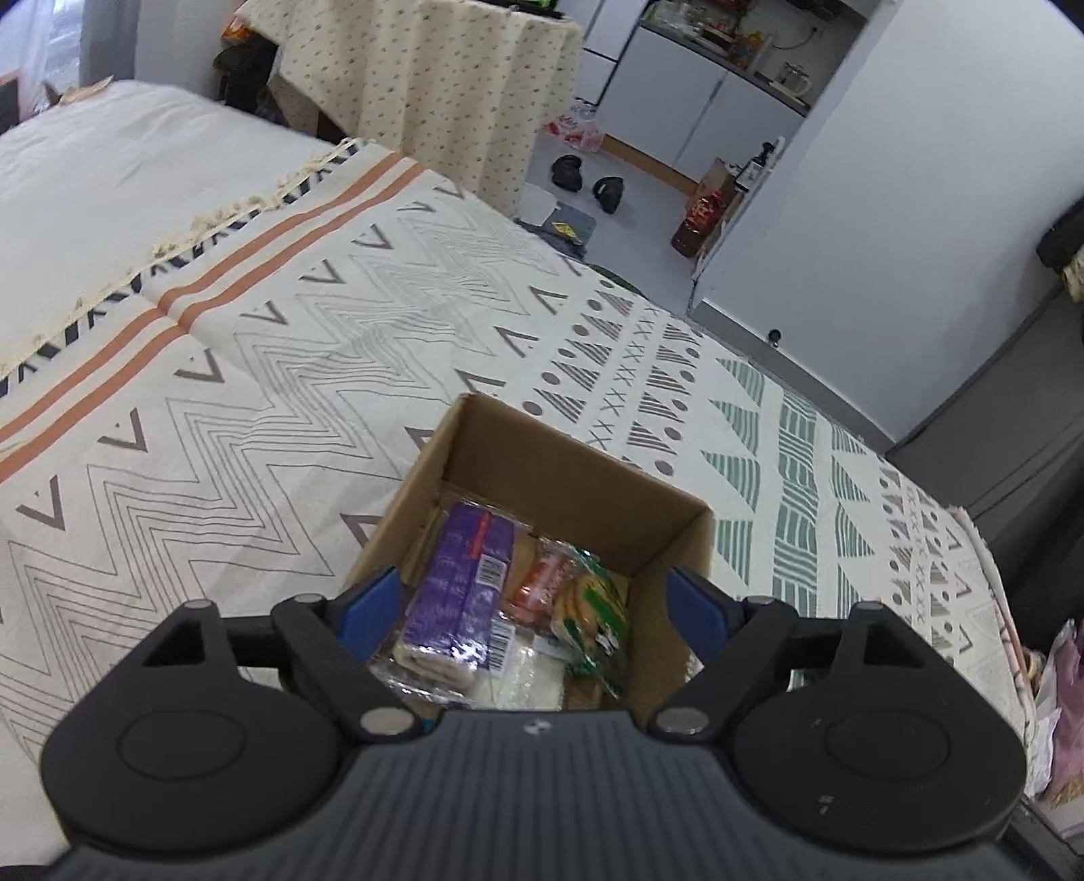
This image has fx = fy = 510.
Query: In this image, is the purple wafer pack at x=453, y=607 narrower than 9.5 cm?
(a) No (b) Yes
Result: b
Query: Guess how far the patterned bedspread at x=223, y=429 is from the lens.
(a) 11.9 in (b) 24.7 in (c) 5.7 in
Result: a
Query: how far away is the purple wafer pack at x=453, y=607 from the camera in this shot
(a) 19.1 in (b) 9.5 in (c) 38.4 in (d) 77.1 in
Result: b
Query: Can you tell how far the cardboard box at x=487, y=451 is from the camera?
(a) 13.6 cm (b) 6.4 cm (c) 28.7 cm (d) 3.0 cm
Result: c
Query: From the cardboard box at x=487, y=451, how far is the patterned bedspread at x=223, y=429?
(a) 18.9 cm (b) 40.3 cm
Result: a
